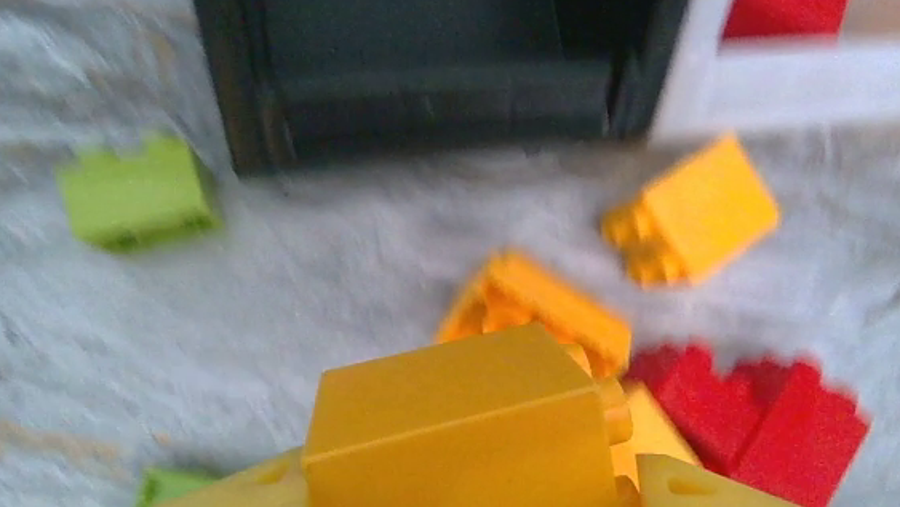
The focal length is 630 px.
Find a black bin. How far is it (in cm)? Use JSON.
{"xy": [381, 7], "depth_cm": 20.8}
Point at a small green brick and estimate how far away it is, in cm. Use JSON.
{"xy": [146, 197], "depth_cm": 15.7}
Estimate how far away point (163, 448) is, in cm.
17.9
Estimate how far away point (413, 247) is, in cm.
20.2
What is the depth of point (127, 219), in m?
0.16
